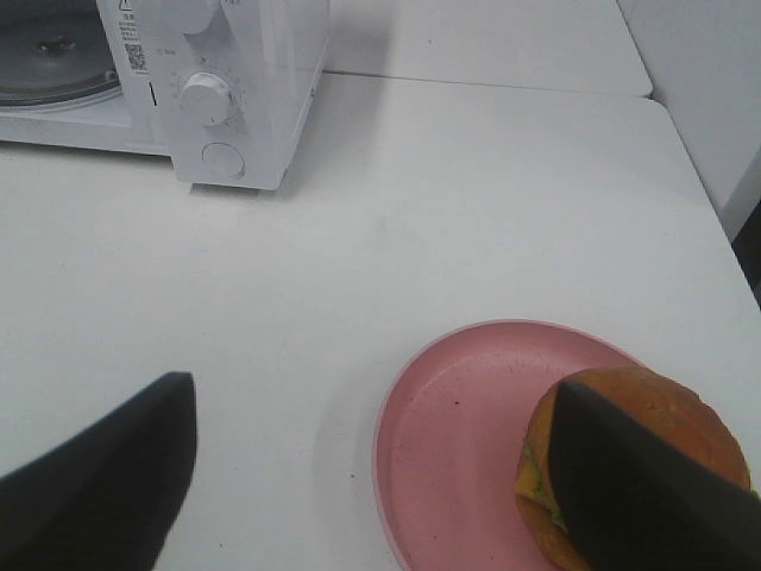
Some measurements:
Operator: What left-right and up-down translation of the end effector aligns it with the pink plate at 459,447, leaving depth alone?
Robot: 2.1 inches right, 6.7 inches down
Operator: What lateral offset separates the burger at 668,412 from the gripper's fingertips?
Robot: 5.5 inches right
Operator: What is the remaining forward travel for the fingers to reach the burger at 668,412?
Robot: 5.3 inches
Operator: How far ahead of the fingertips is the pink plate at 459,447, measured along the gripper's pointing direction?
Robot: 8.1 inches
